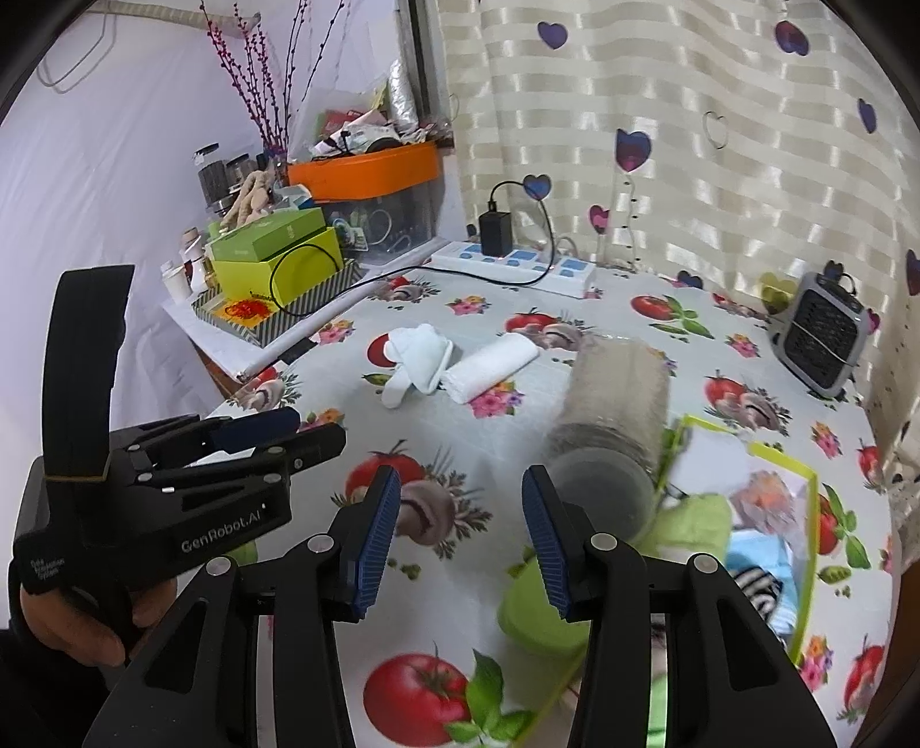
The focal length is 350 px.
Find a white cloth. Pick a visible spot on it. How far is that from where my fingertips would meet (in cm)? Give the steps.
Where the fingertips would meet: at (460, 483), depth ≈ 12.9 cm
White cloth: at (512, 351), depth ≈ 34.8 cm
Ahead = object depth - fingertip depth = 34.8 - 12.9 = 21.9 cm
Right of the fingertips ≈ 5.3 cm
Down from the fingertips ≈ -7.1 cm
Straight-line distance = √(ahead² + right² + down²) = √(21.9² + 5.3² + (-7.1)²) = 23.6 cm
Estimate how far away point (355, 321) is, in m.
0.462
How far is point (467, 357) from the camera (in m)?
0.379
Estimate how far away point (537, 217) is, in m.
0.537
